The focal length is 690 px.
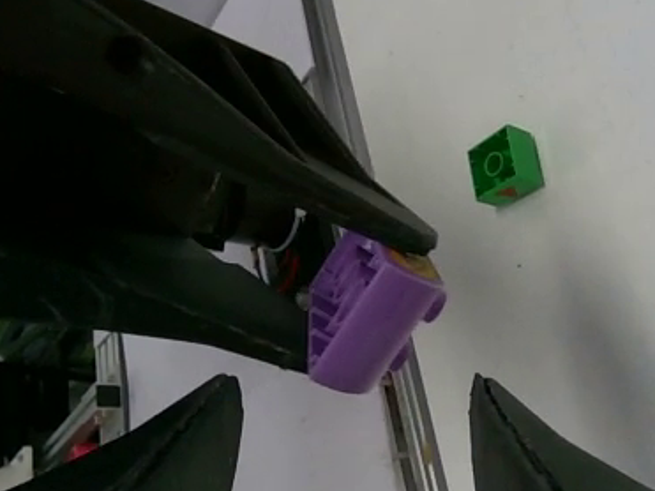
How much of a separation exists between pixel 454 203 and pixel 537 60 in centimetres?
9.5

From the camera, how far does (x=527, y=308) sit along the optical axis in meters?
0.365

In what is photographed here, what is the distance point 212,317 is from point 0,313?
4.7cm

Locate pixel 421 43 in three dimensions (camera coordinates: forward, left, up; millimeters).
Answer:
(478, -64, 136)

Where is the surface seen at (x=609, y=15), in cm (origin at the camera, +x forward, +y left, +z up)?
(35.0, -14.3, 11.7)

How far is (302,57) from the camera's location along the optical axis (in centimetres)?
60.5

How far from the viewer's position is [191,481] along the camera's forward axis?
0.109 metres

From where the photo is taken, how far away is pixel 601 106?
34.6cm

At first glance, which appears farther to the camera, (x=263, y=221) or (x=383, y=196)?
(x=263, y=221)

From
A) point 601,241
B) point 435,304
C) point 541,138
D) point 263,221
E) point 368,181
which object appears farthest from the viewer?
point 263,221

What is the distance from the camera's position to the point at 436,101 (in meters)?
0.455

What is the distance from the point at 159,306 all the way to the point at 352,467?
1.098 ft

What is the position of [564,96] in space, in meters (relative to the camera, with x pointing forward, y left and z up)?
(0.367, -0.126, 0.079)

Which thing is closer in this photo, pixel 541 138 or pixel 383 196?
pixel 383 196

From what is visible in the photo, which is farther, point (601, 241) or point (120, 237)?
point (601, 241)

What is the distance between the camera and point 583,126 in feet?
1.157

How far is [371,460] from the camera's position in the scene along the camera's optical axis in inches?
17.73

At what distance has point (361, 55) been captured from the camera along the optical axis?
540 millimetres

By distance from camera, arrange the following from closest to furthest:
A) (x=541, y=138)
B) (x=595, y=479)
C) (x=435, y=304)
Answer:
1. (x=595, y=479)
2. (x=435, y=304)
3. (x=541, y=138)

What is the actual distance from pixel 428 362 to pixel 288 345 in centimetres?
26.8

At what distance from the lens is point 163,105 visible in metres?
0.154

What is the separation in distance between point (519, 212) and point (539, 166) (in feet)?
0.089

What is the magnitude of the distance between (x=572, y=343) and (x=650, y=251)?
6.0cm
